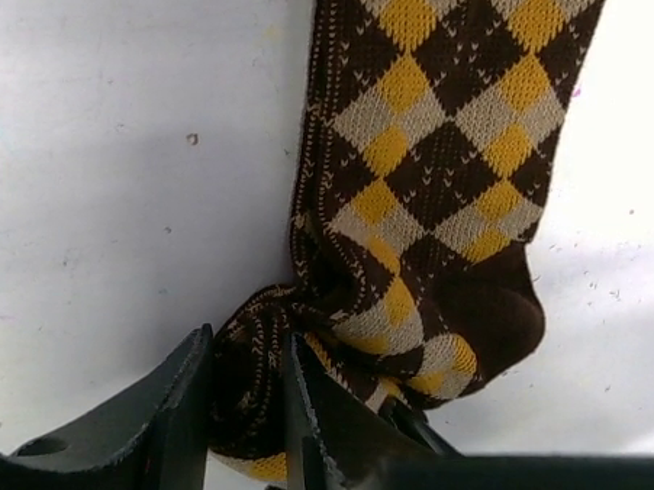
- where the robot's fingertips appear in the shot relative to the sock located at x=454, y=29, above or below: below
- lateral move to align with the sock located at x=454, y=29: right 5.0 centimetres
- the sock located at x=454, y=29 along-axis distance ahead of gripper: 5.2 centimetres
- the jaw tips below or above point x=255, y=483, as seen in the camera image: above
